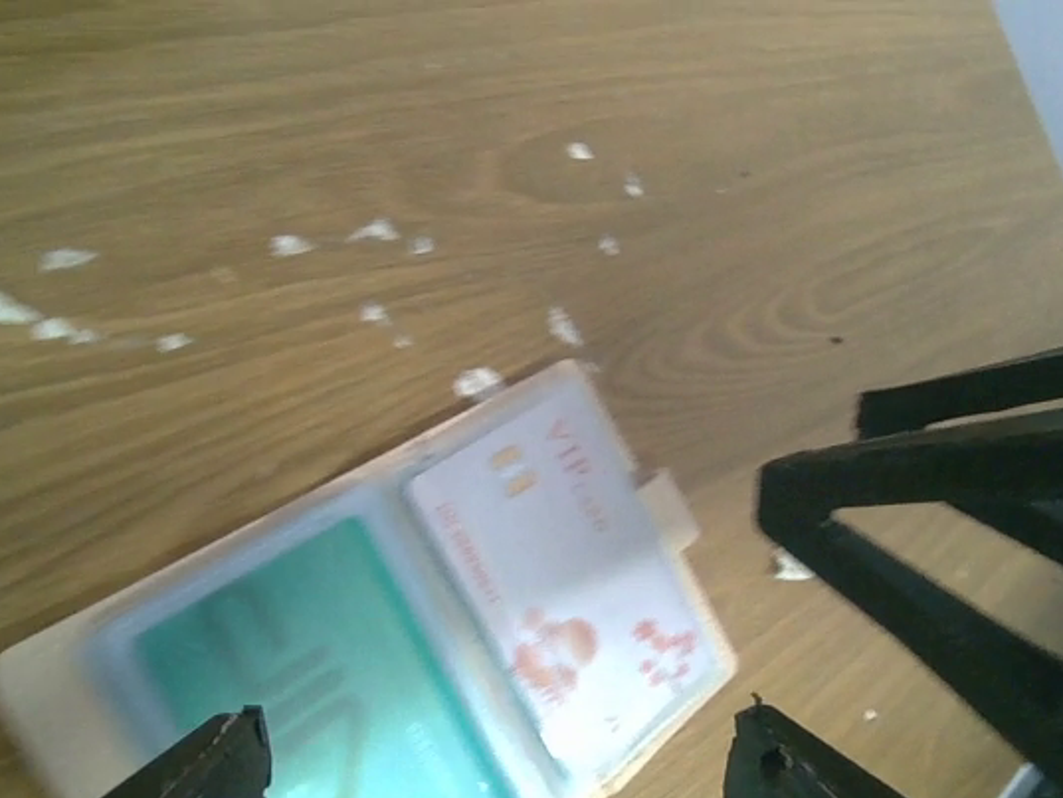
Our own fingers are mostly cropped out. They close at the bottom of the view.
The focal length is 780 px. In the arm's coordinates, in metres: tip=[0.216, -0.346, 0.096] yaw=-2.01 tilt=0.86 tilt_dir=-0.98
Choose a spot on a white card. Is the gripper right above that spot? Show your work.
White card: pixel (535, 515)
Spot straight below the gripper: (308, 735)
Error right in the image: about 0.055 m
Error up in the image: about 0.051 m
Image right, in the arm's axes = (cos(yaw), sin(yaw)) = (cos(-2.01), sin(-2.01)) = (-0.425, -0.905)
Image up, in the arm's axes = (-sin(yaw), cos(yaw)) = (0.905, -0.425)
Move = error right * image right + error up * image up = 0.055 * (-0.425, -0.905) + 0.051 * (0.905, -0.425) = (0.023, -0.071) m
Target = tip + move = (0.216, -0.346) + (0.023, -0.071) = (0.239, -0.417) m
Distance to move = sqrt(0.023^2 + (-0.071)^2) = 0.075 m
Lined up (within 0.02 m)? 0.075 >= 0.02, so no
